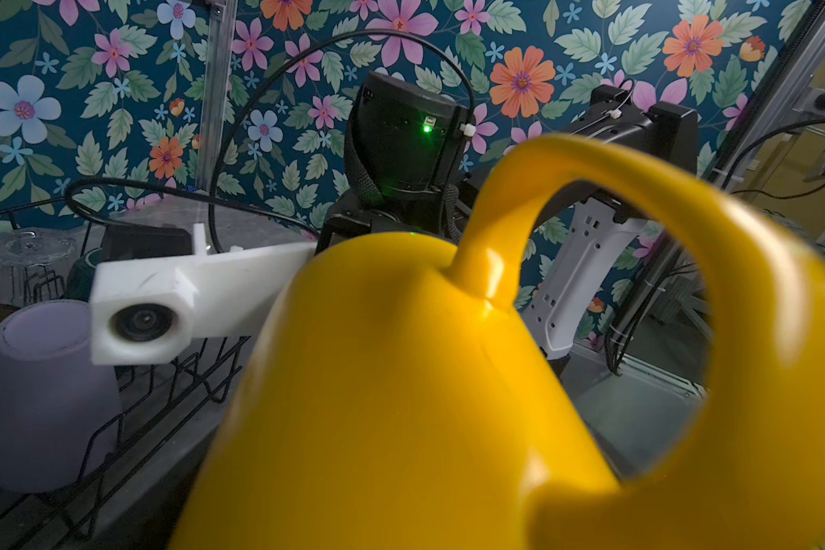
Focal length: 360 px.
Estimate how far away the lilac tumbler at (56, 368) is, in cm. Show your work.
True size ≈ 14.9 cm
Opposite edges: (53, 489), (58, 300)
Size in the image = √((58 - 53)² + (489 - 300)²) = 189 px
Distance = focal length × true size / size in the image = 360 × 14.9 / 189 = 28.4 cm
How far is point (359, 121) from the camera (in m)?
0.23
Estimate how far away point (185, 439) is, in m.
0.38
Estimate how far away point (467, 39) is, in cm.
68.6
